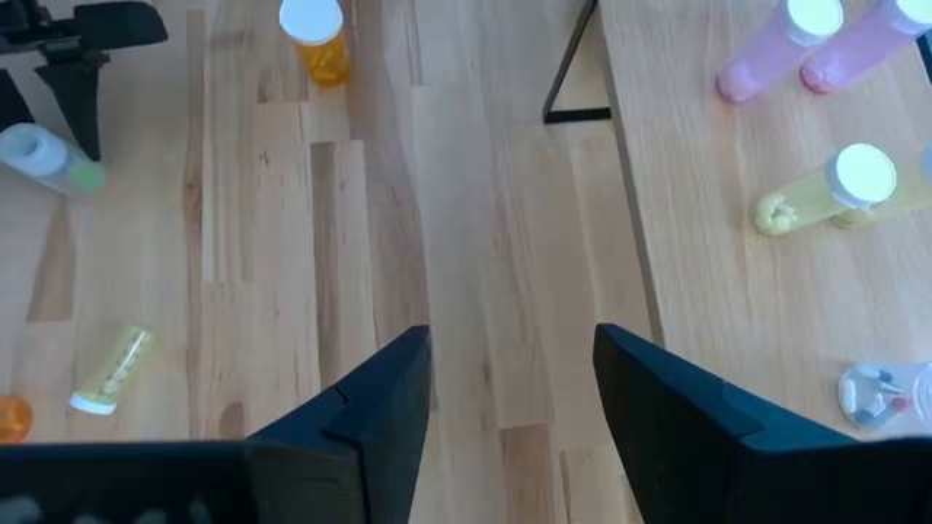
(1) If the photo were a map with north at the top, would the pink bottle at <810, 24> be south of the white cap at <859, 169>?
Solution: no
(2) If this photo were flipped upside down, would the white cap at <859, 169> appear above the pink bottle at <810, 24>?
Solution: yes
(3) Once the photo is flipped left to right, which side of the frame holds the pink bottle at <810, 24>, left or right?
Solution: left
